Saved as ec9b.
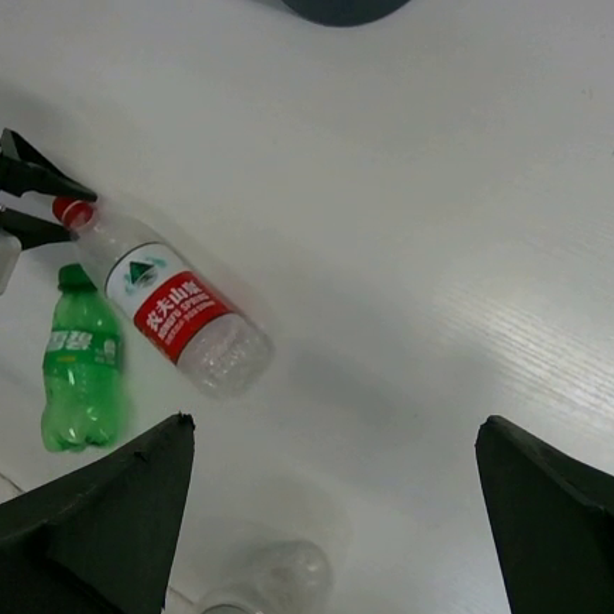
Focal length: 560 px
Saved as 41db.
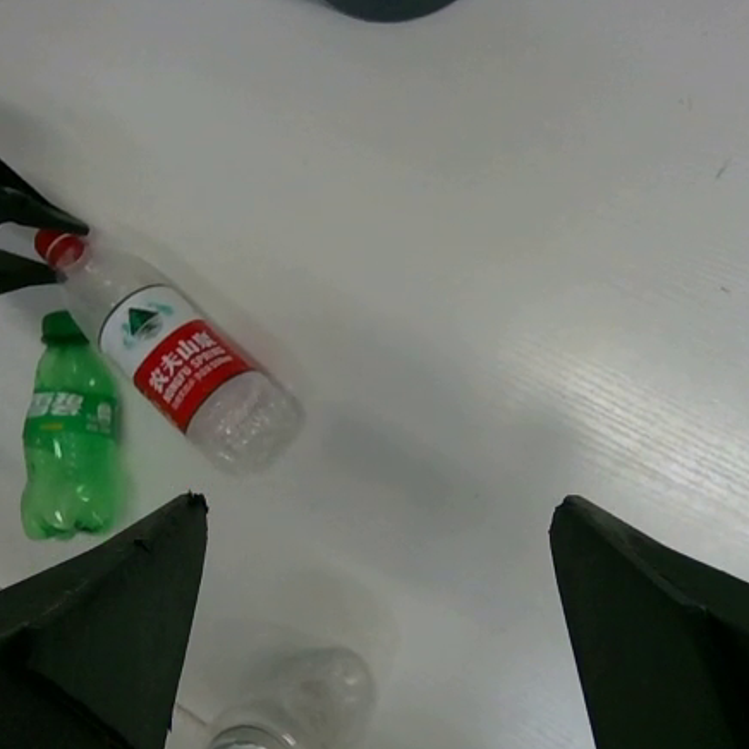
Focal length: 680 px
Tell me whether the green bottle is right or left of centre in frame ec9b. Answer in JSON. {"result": "left"}
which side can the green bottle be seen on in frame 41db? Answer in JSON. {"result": "left"}
